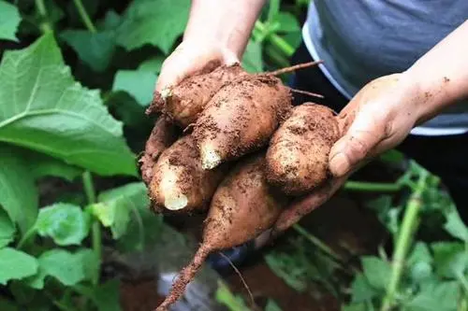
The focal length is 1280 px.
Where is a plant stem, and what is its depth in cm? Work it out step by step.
Location: (95, 222)
Edge pixels: (87, 171), (98, 282)
Apparent size = √((98 - 87)² + (282 - 171)²) = 112 px
Real size ≈ 13.8 cm
Distance from the camera = focal length × real size / apparent size = 1280 × 13.8 / 112 = 157.7 cm
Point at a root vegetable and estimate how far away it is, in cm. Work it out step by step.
Location: (241, 118)
Edge pixels: (200, 154), (281, 82)
Apparent size = √((281 - 200)² + (154 - 82)²) = 108 px
Real size ≈ 9.7 cm
Distance from the camera = focal length × real size / apparent size = 1280 × 9.7 / 108 = 115.0 cm
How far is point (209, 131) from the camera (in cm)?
112.5
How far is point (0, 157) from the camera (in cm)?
140.9
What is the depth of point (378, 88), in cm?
112.5
